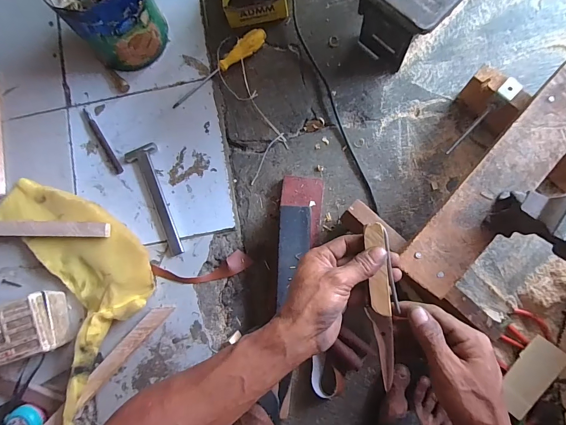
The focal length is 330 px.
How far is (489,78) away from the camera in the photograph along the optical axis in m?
0.509

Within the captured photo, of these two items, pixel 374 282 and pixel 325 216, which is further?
pixel 325 216

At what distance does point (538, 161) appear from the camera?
1.498ft

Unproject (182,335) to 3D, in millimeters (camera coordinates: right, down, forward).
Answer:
(-175, 215, 562)

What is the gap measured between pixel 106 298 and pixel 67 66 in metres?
0.473

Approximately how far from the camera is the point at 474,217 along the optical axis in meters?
0.447

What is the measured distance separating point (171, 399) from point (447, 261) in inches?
14.66

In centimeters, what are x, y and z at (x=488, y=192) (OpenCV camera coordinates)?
(28.4, -2.6, 45.2)

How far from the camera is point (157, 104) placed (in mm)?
637

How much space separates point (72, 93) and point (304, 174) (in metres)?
0.484

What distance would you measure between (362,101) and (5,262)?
2.380 ft

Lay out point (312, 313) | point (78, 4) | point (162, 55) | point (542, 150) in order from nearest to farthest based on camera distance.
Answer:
point (312, 313), point (542, 150), point (78, 4), point (162, 55)

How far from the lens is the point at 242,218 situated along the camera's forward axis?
60.2 cm

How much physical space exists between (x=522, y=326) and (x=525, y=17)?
546mm

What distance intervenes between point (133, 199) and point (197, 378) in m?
0.400

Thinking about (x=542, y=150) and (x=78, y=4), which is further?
(x=78, y=4)

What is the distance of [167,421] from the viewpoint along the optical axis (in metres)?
0.298

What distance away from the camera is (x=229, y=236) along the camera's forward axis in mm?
595

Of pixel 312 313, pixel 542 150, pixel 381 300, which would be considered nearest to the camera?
pixel 312 313

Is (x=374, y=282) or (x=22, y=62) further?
(x=22, y=62)

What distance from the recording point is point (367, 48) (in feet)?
2.014

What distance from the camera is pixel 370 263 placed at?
333mm

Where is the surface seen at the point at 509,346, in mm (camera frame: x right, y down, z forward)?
(370, 219, 522)
